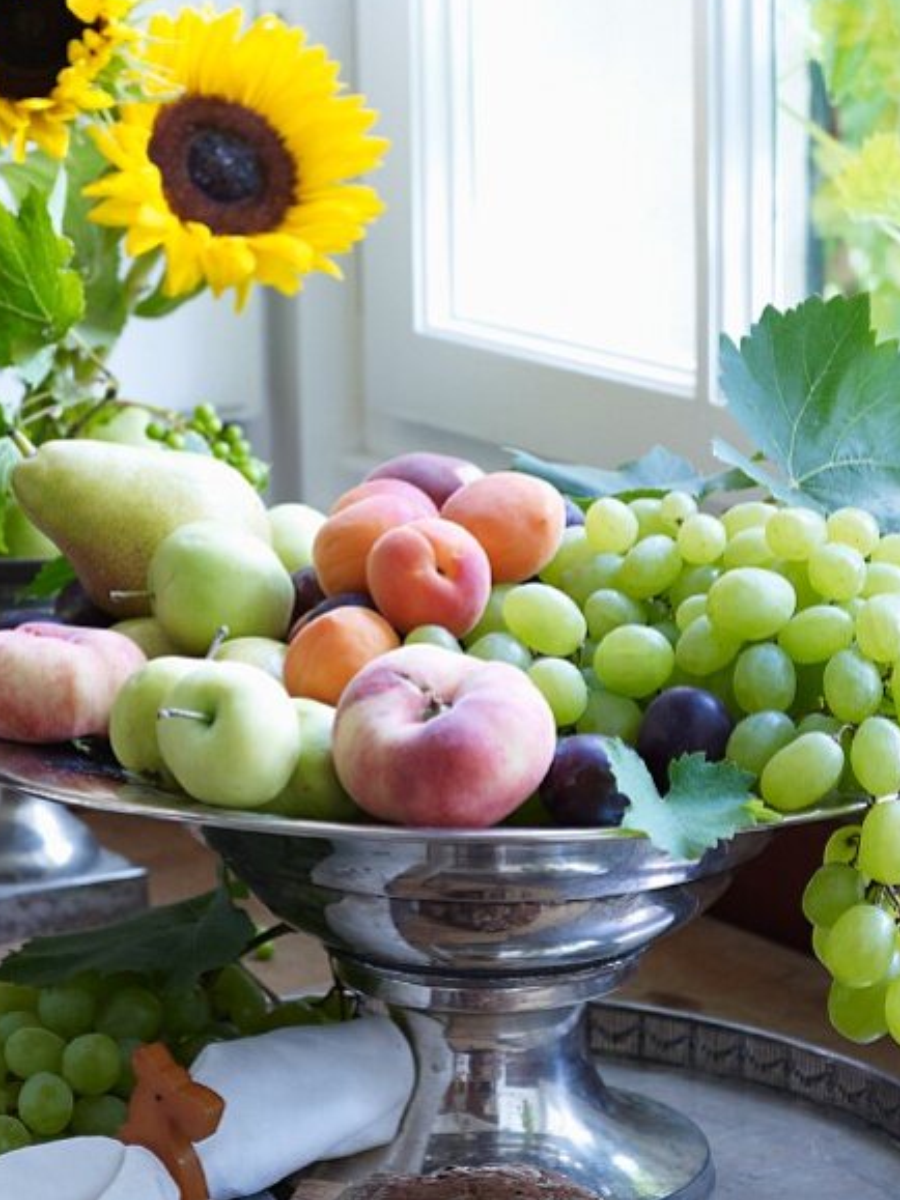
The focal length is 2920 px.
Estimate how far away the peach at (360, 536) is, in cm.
112.7
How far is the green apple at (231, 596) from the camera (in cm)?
113.4
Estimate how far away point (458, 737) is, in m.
0.99
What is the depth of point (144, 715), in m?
1.05
